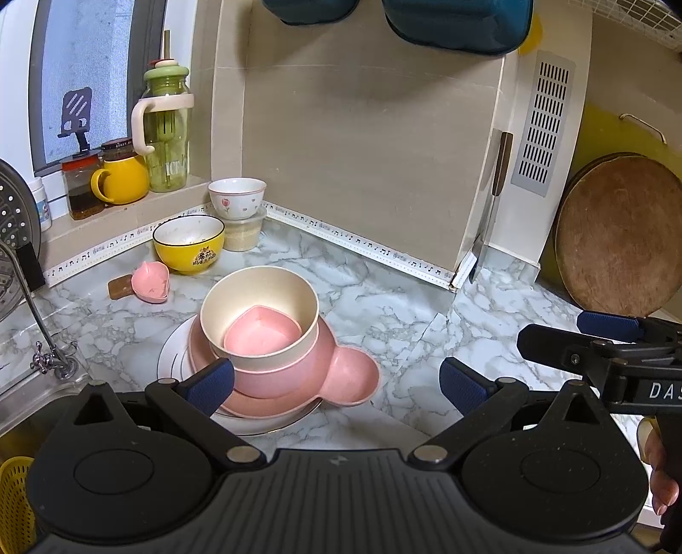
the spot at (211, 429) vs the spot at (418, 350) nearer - the spot at (211, 429)
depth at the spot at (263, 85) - 53 centimeters
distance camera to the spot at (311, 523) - 4 centimeters
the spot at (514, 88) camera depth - 46 centimeters
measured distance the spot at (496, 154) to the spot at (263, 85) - 45 centimeters
